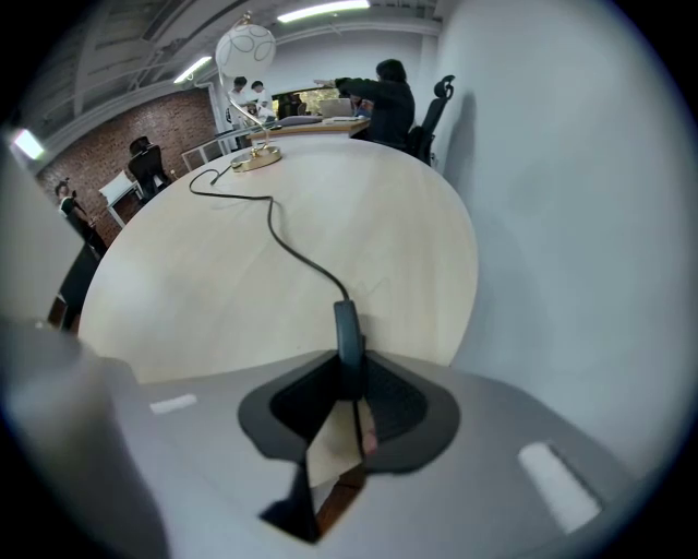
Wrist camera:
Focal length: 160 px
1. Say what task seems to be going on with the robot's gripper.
handling a lamp's cord
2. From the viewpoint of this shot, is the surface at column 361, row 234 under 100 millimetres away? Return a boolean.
False
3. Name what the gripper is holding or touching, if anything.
a black piece on a cable
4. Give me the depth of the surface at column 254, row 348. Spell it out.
One hundred four millimetres.
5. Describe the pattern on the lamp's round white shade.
dark curved outlines, like loops
